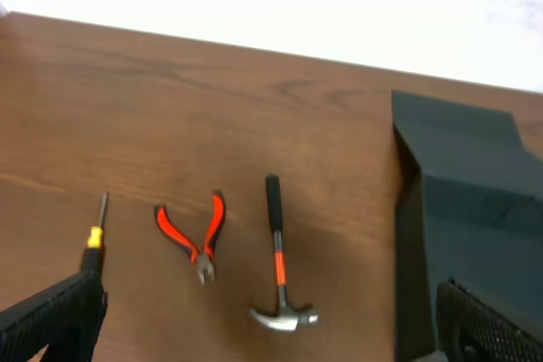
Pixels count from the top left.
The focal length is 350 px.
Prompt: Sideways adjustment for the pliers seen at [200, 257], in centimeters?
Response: 7.6 cm to the left

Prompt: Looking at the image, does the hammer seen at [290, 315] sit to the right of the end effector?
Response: Yes

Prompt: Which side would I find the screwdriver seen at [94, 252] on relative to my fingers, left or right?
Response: Left

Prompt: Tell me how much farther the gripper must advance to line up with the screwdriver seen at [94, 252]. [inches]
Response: About 8.2 in

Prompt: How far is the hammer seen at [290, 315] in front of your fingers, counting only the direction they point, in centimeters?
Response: About 16.6 cm

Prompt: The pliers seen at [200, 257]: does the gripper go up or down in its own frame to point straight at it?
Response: Down

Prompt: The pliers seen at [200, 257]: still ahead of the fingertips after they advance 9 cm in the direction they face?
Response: Yes

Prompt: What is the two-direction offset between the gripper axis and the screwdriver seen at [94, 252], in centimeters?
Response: 18.3 cm to the left / 15.8 cm down

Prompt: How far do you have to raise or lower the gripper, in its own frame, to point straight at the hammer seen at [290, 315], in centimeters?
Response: 19.9 cm down

